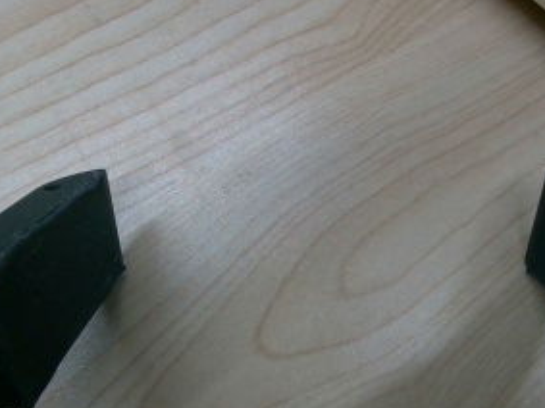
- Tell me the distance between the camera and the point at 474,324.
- 3.8 inches
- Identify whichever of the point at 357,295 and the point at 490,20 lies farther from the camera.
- the point at 490,20
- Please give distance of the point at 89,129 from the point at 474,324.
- 4.5 inches
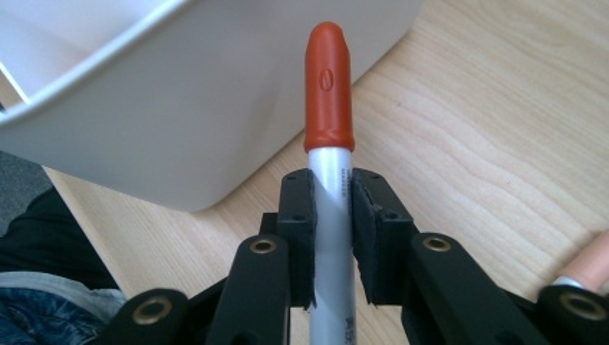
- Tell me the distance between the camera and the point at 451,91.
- 9.0 inches
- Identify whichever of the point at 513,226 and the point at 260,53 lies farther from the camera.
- the point at 513,226
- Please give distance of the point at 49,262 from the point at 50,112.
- 11.6 inches
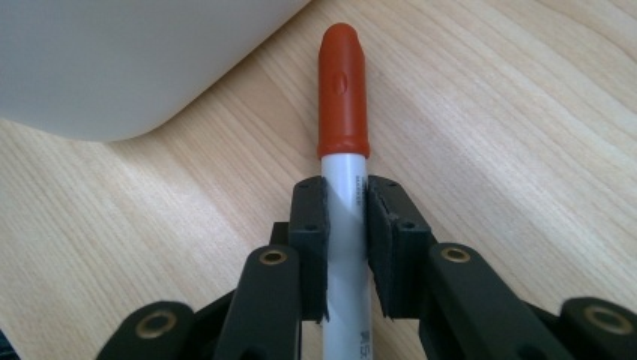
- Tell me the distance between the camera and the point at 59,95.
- 3.0 inches
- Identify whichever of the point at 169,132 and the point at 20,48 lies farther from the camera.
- the point at 169,132
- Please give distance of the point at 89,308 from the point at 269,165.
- 3.1 inches
